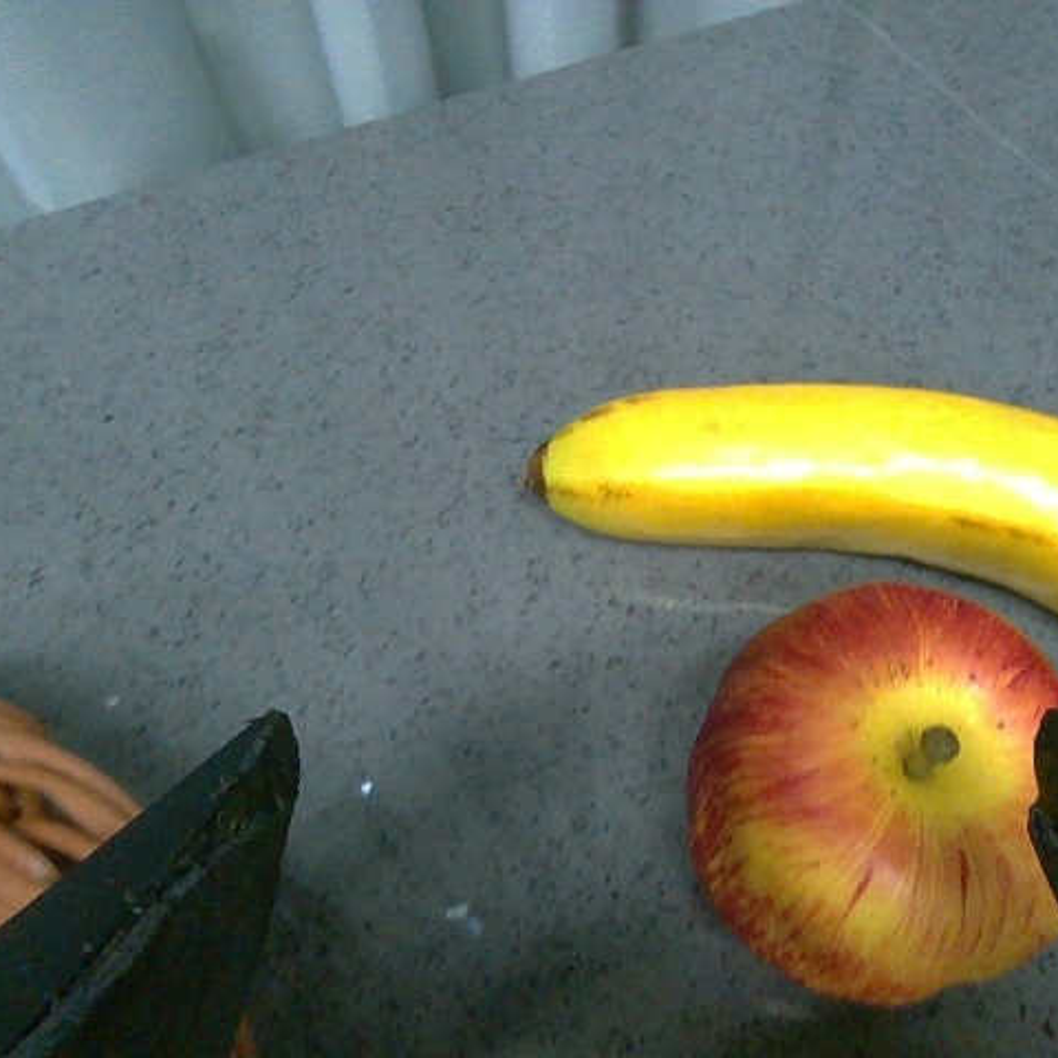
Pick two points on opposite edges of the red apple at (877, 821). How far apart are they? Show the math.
Real size ≈ 6.8 cm
Edge pixels: (866, 1003), (892, 585)
Apparent size = sqrt((892 - 866)^2 + (1003 - 585)^2) = 419 px
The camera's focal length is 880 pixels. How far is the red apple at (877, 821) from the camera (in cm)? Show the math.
Distance from the camera = focal length * real size / apparent size = 880 * 6.8 / 419 = 14.3 cm
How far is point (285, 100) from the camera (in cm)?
35.3
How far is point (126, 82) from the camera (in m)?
0.316
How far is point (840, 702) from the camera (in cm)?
14.0
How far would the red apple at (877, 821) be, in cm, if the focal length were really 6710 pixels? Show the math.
Distance from the camera = focal length * real size / apparent size = 6710 * 6.8 / 419 = 108.9 cm
